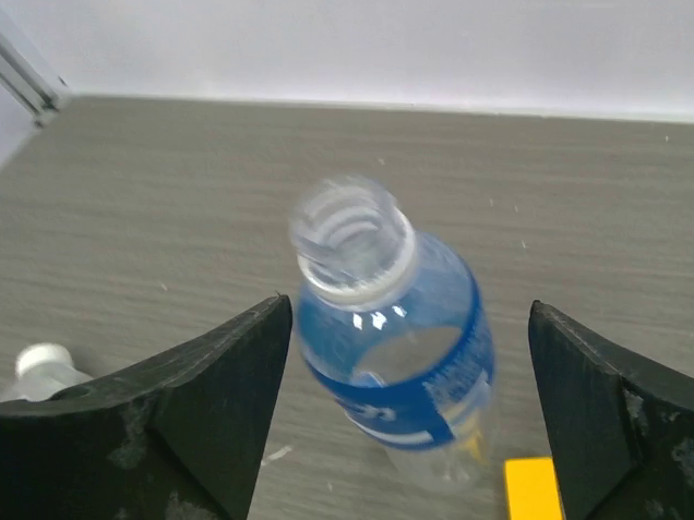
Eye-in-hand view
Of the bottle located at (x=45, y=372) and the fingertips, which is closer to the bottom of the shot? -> the bottle located at (x=45, y=372)
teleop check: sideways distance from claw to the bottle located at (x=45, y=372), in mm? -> left by 235
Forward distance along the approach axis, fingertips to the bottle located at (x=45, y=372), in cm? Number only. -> 5
